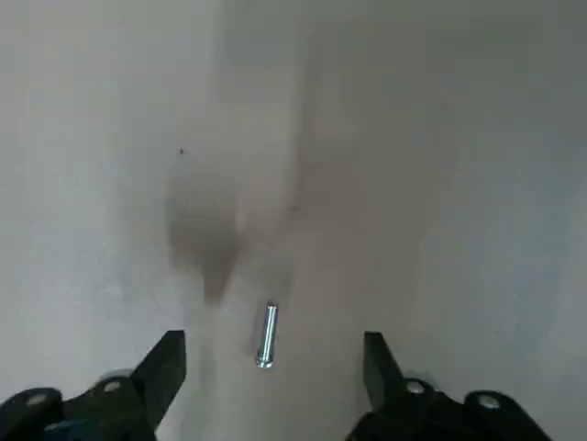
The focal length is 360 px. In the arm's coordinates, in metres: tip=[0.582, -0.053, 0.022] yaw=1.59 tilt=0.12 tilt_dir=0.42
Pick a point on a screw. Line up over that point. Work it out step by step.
Screw: pixel (265, 335)
Going straight down, the gripper lands at: (277, 313)
Offset right in the image: about -0.007 m
Offset up in the image: about -0.012 m
Image right, in the arm's axes = (cos(yaw), sin(yaw)) = (cos(1.59), sin(1.59)) = (-0.019, 1.000)
Image up, in the arm's axes = (-sin(yaw), cos(yaw)) = (-1.000, -0.019)
Move = offset right * image right + offset up * image up = -0.007 * (-0.019, 1.000) + (-0.012) * (-1.000, -0.019) = (0.012, -0.007) m
New position = tip + move = (0.582, -0.053) + (0.012, -0.007) = (0.594, -0.060) m
Length of the move = sqrt(0.012^2 + (-0.007)^2) = 0.014 m
Lined up already (within 0.02 m)? 0.014 < 0.02, so yes
